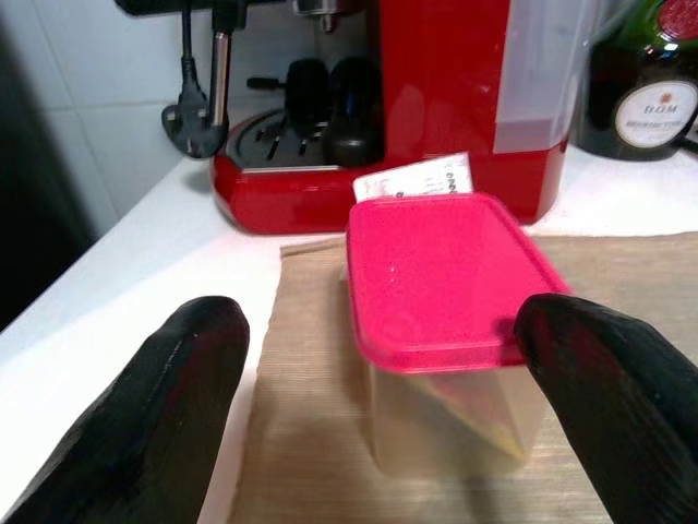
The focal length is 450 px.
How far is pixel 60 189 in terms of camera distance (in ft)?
1.589

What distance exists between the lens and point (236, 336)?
3.76 inches

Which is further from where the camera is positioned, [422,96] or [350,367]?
[422,96]

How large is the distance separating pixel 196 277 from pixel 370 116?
0.515 feet

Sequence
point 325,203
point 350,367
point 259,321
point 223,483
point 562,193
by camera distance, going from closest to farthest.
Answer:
point 223,483
point 350,367
point 259,321
point 325,203
point 562,193

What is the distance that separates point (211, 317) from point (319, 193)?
0.207m

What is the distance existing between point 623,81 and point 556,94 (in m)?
0.147

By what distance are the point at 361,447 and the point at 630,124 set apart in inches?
13.73

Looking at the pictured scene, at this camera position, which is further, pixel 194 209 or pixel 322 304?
pixel 194 209

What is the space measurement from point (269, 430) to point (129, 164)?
457 millimetres

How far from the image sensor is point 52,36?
44.7 centimetres

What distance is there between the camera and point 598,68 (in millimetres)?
372

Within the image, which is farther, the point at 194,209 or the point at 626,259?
the point at 194,209

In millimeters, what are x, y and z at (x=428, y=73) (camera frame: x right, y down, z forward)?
(41, -106, 246)

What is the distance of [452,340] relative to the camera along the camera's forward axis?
116 mm

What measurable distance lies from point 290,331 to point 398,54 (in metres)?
0.161

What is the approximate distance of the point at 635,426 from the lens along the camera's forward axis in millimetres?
64

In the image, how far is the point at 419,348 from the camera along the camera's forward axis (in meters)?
0.114

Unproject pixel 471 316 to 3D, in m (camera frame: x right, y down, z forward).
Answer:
(0.032, 0.014, 0.123)

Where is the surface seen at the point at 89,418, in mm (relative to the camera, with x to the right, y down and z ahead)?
(-36, 21, 60)

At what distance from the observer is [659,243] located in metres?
0.268

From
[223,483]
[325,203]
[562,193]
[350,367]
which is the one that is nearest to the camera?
[223,483]

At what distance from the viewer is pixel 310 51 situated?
0.429 meters
